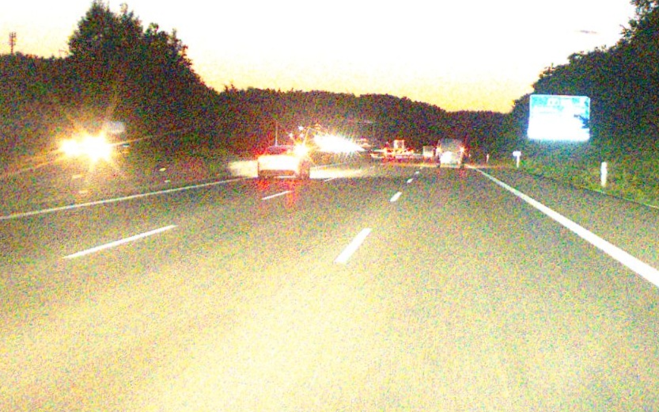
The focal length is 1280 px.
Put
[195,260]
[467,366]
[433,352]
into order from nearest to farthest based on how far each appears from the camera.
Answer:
[467,366] → [433,352] → [195,260]

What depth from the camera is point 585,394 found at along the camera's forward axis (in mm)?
7686

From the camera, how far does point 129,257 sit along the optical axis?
16.9 metres

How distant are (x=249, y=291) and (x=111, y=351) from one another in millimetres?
3733

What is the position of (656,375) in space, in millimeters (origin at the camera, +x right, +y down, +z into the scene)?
(2164, 1074, 8354)

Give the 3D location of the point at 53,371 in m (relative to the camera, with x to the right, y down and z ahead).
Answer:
(-1.78, 1.02, 8.66)

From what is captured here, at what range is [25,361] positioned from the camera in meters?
9.07

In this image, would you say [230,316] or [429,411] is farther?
[230,316]

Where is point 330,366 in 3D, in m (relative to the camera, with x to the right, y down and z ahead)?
(0.01, 1.03, 8.80)

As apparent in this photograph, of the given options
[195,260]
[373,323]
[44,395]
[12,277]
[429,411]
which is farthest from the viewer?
[195,260]

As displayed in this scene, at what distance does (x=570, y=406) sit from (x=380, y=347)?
2374 mm

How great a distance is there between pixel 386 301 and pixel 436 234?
29.3 ft

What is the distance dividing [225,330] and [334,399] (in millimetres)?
2964

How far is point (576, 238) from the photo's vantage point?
67.7 ft

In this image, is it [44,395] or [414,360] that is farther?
[414,360]

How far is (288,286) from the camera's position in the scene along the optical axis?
13.7 metres

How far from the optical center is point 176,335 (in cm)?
1027

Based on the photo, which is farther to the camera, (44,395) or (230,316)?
(230,316)

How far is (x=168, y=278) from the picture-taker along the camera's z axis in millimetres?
14417

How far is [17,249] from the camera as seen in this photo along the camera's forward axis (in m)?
17.9

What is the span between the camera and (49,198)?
32.2 metres

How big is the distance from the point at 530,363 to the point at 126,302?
4.80 metres

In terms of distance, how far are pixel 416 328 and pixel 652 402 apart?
3.31 meters
